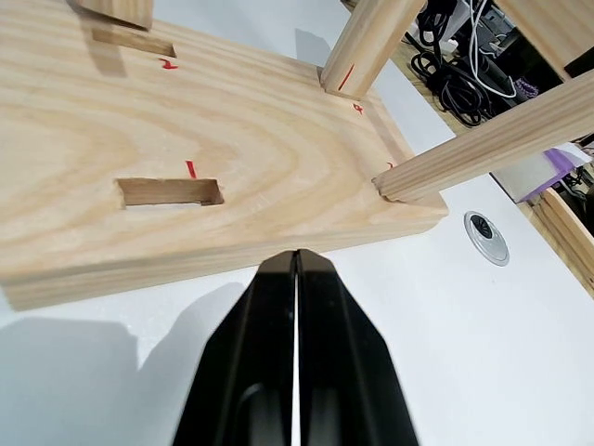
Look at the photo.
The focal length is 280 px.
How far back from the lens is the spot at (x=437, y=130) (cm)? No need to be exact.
Seen from the camera, the spot at (x=437, y=130) lies at a depth of 34 centimetres.

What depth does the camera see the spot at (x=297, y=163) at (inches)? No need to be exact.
The z-distance from the camera to the spot at (x=297, y=163) is 6 inches.

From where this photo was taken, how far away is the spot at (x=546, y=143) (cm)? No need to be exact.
The distance from the camera to the spot at (x=546, y=143) is 13 centimetres.

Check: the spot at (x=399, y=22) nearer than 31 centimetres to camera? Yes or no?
yes

